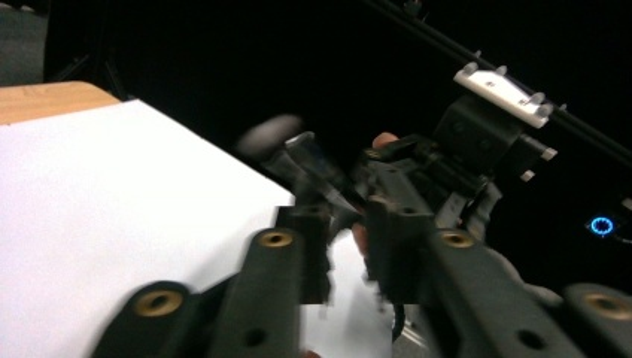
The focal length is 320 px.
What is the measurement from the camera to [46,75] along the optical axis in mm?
1234

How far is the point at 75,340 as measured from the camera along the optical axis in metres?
0.227

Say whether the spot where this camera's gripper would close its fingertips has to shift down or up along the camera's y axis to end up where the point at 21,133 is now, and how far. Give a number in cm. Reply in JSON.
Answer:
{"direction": "up", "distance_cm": 5.8}

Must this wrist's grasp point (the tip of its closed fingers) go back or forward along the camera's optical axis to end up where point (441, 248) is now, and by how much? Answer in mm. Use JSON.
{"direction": "back", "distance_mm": 49}

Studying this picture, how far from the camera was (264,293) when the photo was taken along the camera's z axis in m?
0.055

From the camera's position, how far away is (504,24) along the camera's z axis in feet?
3.345

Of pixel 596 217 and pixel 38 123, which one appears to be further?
pixel 596 217

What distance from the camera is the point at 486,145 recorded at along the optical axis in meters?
0.202

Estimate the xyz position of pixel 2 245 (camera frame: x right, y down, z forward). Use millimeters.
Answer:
(-247, 52, 253)

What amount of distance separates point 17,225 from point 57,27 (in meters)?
1.276

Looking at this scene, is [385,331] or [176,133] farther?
[176,133]

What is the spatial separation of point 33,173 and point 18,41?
1.949 m

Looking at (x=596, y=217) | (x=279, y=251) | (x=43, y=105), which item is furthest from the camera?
(x=596, y=217)

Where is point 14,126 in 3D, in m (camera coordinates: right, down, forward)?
(-0.335, -0.059, 0.357)

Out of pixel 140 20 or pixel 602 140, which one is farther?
pixel 140 20

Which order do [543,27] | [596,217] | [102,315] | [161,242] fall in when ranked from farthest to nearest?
[596,217] > [543,27] > [161,242] > [102,315]

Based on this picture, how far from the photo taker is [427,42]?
0.972 meters

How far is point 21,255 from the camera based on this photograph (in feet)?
0.834

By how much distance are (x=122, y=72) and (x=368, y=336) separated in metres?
1.380

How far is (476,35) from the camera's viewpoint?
1047mm

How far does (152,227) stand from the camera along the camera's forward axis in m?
0.340

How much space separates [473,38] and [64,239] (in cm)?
118.3

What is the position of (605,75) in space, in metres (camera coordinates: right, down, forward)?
(0.912, -0.328, 1.012)

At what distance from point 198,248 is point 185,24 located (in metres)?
1.051

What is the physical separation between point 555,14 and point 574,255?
2.909ft

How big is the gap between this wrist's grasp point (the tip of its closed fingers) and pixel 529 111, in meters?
0.149

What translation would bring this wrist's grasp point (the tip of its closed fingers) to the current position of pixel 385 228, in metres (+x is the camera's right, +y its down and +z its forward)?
(0.007, 0.004, -0.037)
